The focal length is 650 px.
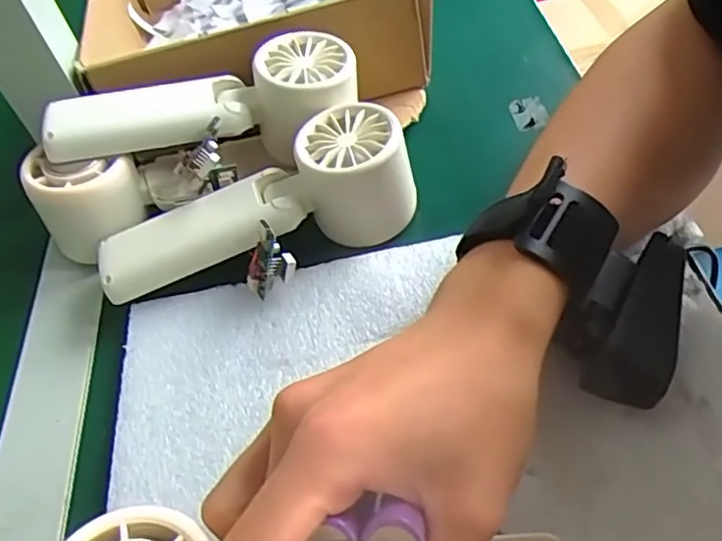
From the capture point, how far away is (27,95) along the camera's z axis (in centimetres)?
37.2

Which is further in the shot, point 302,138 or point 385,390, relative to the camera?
point 302,138

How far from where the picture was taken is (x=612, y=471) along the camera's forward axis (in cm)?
24.4

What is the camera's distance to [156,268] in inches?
12.64

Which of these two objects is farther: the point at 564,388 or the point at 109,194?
the point at 109,194

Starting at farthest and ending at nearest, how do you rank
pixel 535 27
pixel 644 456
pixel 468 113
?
pixel 535 27 → pixel 468 113 → pixel 644 456

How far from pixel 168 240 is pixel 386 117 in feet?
0.415

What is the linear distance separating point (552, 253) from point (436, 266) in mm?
90

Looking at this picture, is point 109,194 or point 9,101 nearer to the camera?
point 109,194

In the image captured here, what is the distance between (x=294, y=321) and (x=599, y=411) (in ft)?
0.460

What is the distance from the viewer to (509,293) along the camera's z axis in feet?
0.741

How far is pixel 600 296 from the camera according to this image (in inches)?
9.85

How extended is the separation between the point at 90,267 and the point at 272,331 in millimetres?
127

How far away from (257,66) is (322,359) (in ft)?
0.526

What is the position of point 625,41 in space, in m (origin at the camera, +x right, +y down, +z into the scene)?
(0.136, -0.118, 0.332)

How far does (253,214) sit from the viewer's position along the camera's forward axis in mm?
321

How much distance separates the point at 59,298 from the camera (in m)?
0.357

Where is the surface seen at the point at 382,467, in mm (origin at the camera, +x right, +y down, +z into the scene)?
(6, 55, 179)

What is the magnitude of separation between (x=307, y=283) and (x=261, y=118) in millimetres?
99

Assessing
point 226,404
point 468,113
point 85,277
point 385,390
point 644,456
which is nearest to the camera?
point 385,390

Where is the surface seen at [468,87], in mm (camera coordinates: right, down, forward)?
(69, -117, 414)

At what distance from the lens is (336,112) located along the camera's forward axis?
0.333 m

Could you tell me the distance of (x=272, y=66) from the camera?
1.116ft
